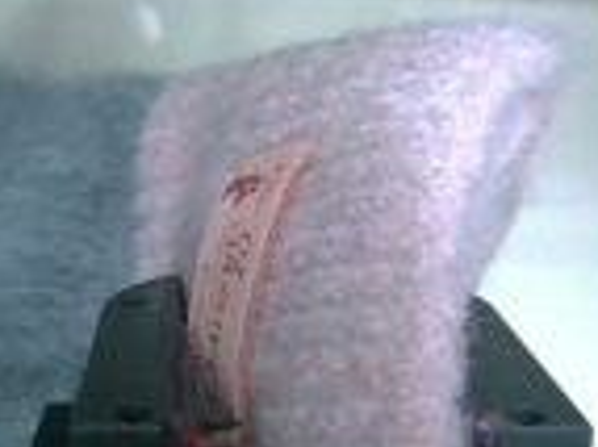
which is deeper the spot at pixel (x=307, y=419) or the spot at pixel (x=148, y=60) the spot at pixel (x=148, y=60)
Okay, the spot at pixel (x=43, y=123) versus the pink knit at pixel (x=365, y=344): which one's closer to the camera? the pink knit at pixel (x=365, y=344)
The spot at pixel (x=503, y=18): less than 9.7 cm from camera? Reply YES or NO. NO
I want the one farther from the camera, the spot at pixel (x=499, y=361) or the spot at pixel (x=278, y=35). the spot at pixel (x=278, y=35)
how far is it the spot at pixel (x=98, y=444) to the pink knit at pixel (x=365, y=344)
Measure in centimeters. 2.7 cm
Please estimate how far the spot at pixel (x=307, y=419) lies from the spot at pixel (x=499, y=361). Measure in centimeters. 2.0 cm
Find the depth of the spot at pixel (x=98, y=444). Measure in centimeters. 7.5 cm
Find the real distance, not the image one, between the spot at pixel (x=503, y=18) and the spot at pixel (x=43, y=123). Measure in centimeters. 8.2 cm
